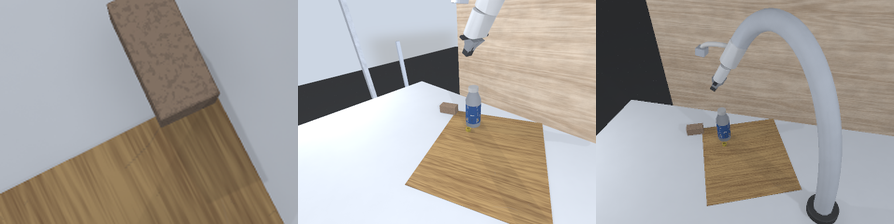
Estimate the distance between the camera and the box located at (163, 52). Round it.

32 cm

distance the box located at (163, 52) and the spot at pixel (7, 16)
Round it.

9 cm

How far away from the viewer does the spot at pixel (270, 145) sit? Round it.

35 cm

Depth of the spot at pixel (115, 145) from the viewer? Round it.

35 cm

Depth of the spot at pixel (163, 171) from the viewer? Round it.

34 cm

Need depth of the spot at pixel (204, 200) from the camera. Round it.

34 cm

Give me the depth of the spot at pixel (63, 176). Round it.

34 cm

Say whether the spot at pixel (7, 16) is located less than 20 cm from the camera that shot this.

no

